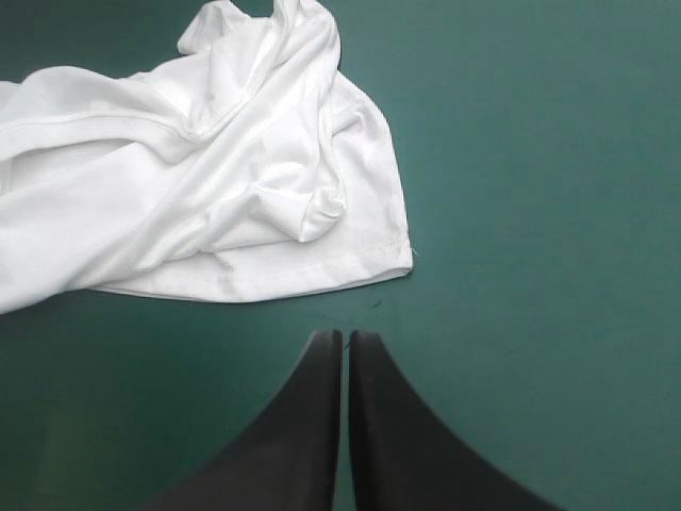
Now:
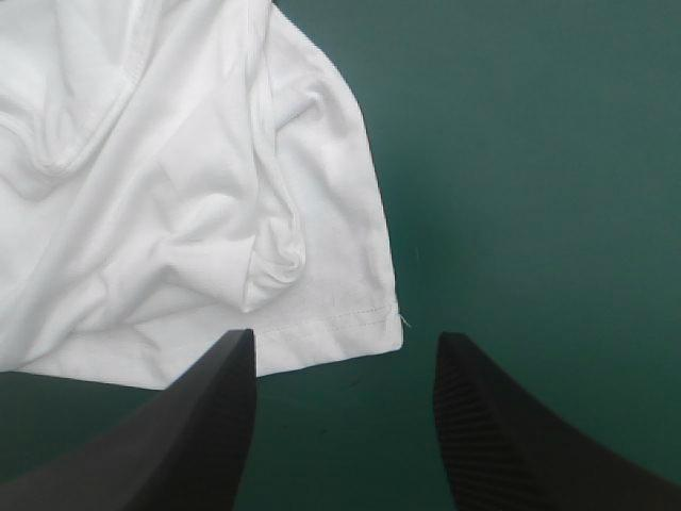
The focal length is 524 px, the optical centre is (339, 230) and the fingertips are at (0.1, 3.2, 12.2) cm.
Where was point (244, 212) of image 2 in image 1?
[307, 175]
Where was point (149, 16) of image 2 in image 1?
[265, 65]
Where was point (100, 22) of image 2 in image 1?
[237, 67]
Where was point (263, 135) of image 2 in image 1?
[325, 133]
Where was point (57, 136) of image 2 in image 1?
[199, 119]
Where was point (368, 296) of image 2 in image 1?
[388, 236]
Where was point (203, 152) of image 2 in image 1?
[288, 134]
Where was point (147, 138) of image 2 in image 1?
[252, 127]
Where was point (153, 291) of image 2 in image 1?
[239, 221]
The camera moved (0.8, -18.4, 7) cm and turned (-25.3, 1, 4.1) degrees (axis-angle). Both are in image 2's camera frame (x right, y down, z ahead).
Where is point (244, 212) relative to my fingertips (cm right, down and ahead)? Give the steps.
Match in image 1: (307, 175)
Lens distortion: small
With the camera's turn undone = (307, 175) rotated by (25.3, -1, -4.1) degrees = (278, -85)
Disparity in y = -85 - 212 = -297 px
Pixels from centre = -85 - 230 = -315 px
Depth = (focal length * move down - pixels from centre * move ahead) / disparity = (524 * (-18.4) - (-315) * 7) / (-297) = (-9641.6 - (-2205)) / (-297) = -7436.6 / (-297) = 25.0 cm
Right of the camera = (x - centre x) * depth / focal length = (244 - 339) * 25.0 / 524 = -4.5 cm
Down from the camera = (y - centre y) * depth / focal length = (212 - 230) * 25.0 / 524 = -0.9 cm
Offset = (right, down, depth) - fingertips = (-4.5, -0.9, 25.0) - (0.1, 3.2, 12.2) = (-4.6, -4.1, 12.8) cm
Between the fingers? no
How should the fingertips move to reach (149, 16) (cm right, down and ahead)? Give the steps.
Match in image 1: (265, 65)
Lens distortion: small
With the camera's turn undone = (265, 65) rotated by (25.3, -1, -4.1) degrees = (207, -247)
Disparity in y = -247 - 16 = -263 px
Pixels from centre = -247 - 230 = -477 px
Depth = (focal length * move down - pixels from centre * move ahead) / disparity = (524 * (-18.4) - (-477) * 7) / (-263) = (-9641.6 - (-3339)) / (-263) = -6302.6 / (-263) = 24.0 cm
Right of the camera = (x - centre x) * depth / focal length = (149 - 339) * 24.0 / 524 = -8.7 cm
Down from the camera = (y - centre y) * depth / focal length = (16 - 230) * 24.0 / 524 = -9.8 cm
Offset = (right, down, depth) - fingertips = (-8.7, -9.8, 24.0) - (0.1, 3.2, 12.2) = (-8.8, -13.0, 11.8) cm
Between the fingers? no
